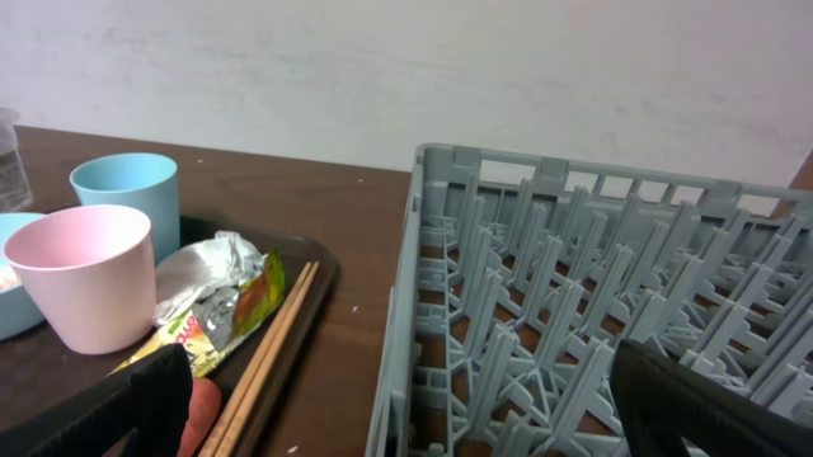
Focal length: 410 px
From the jaws, how far left or right is the bowl at (20, 315)?
Answer: Left by 25.5 cm.
Report the depth value at the bowl at (20, 315).
Answer: 27.2 cm.
Do we move right or left to line up with the light-blue cup at (145, 194)?
Answer: Left.
How far back from the lens is the pink cup at (80, 253)?
Answer: 28.9 cm.
How far must the jaws travel forward to reach the level of the light-blue cup at (145, 194)?
Answer: 23.2 cm.
Figure out whether the pink cup at (80, 253) lies left or right of the hand.
Answer: Left.
